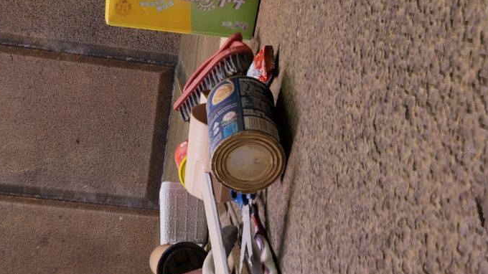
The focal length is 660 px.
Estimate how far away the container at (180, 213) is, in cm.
121.5
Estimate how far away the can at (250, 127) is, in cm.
67.7
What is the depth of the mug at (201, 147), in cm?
84.5
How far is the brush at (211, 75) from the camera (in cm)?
91.3
